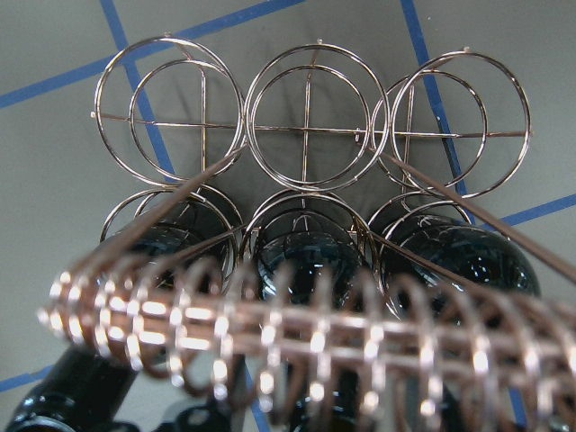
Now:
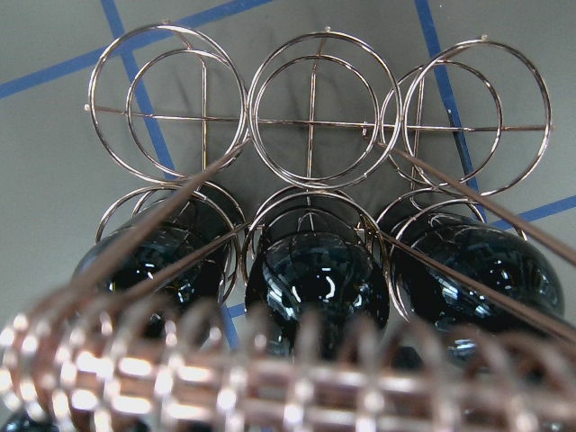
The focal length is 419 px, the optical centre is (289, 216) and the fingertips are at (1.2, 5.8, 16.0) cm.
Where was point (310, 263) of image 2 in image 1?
[303, 259]
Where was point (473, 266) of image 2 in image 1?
[456, 262]
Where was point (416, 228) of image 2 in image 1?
[404, 228]
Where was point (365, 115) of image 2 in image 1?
[358, 122]
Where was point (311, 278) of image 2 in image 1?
[304, 274]
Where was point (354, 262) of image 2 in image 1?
[344, 259]
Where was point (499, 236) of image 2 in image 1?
[481, 234]
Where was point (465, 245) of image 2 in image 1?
[449, 243]
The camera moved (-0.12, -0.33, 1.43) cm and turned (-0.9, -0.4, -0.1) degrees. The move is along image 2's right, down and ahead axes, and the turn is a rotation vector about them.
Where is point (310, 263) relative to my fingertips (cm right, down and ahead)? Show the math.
Same point in image 1: (303, 259)
Lens distortion: small, but the point shifts too little to triangulate reliably
Estimated depth ≈ 19.2 cm
Right of the camera = (x - centre x) · depth / focal length = (310 - 289) · 19.2 / 419 = 1.0 cm
Down from the camera = (y - centre y) · depth / focal length = (263 - 216) · 19.2 / 419 = 2.2 cm
From the fingertips = (right, down, depth) - fingertips = (1.0, 2.2, 19.2) - (1.2, 5.8, 16.0) = (-0.2, -3.6, 3.2) cm
Between the fingers? no
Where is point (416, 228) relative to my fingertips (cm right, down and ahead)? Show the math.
Same point in image 1: (404, 228)
Lens distortion: small
Without the rotation = (404, 228) rotated by (0.9, 0.4, 0.1) degrees = (407, 222)
Disparity in x = 407 - 416 = -9 px, too small to triangulate
Estimated depth ≈ 25.5 cm
Right of the camera = (x - centre x) · depth / focal length = (416 - 289) · 25.5 / 419 = 7.7 cm
Down from the camera = (y - centre y) · depth / focal length = (228 - 216) · 25.5 / 419 = 0.7 cm
From the fingertips = (right, down, depth) - fingertips = (7.7, 0.7, 25.5) - (1.2, 5.8, 16.0) = (6.5, -5.1, 9.5) cm
Between the fingers? no
